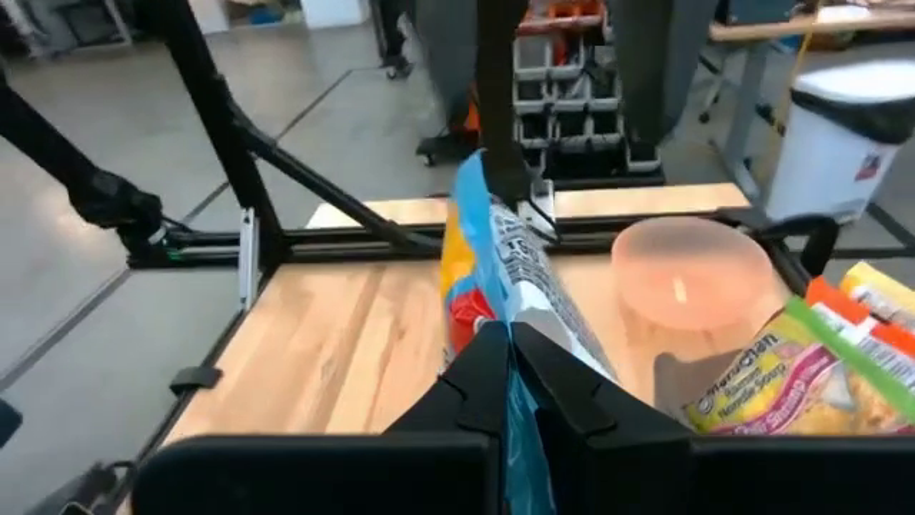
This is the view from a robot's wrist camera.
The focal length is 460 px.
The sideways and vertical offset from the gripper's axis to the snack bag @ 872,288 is 33 cm to the right and 10 cm down.
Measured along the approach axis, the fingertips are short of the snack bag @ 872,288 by 25 cm.
